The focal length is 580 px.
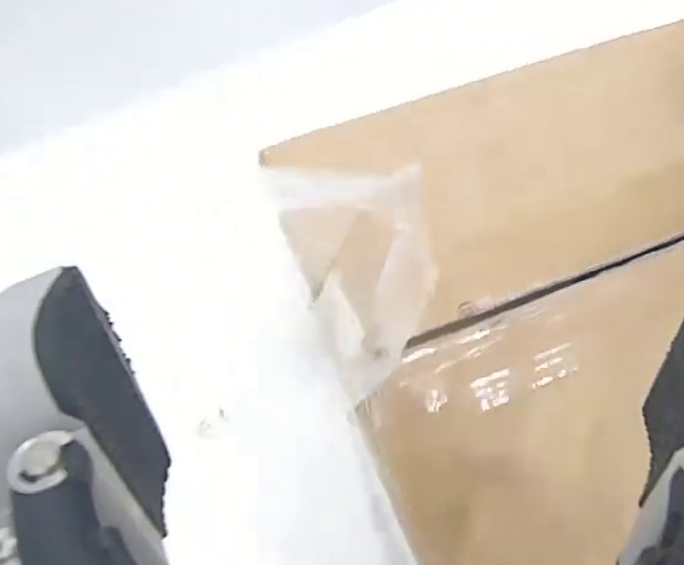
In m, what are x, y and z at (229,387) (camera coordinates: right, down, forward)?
(-0.077, 0.073, 0.405)

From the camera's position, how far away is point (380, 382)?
24.0 centimetres

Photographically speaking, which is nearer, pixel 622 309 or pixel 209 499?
pixel 622 309

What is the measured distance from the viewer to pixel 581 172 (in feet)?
0.902

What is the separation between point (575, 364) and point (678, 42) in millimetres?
205

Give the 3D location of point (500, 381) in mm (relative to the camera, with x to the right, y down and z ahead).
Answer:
(66, 41, 235)

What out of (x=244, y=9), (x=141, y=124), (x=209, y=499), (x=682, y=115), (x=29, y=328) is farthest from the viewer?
(x=244, y=9)

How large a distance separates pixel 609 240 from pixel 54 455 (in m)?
0.247

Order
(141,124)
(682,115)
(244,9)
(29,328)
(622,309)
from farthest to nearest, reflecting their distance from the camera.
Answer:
(244,9) > (141,124) > (682,115) > (622,309) > (29,328)

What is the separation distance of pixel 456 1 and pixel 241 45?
91.1 cm

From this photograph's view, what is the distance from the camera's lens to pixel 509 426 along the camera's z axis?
0.229m

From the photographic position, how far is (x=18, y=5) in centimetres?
138.3

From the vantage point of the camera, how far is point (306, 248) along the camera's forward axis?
0.270 m

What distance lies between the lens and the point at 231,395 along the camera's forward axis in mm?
403

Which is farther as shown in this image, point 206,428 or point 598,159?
point 206,428

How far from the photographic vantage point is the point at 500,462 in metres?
0.224

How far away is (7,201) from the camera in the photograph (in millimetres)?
462

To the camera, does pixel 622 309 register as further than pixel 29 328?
Yes

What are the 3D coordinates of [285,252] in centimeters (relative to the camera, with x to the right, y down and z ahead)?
(-4.2, -2.3, 44.2)

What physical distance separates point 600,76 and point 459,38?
9.85 inches

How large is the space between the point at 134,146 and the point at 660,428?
1.504 ft

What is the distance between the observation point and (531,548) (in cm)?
21.2

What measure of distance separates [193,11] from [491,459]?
1407mm
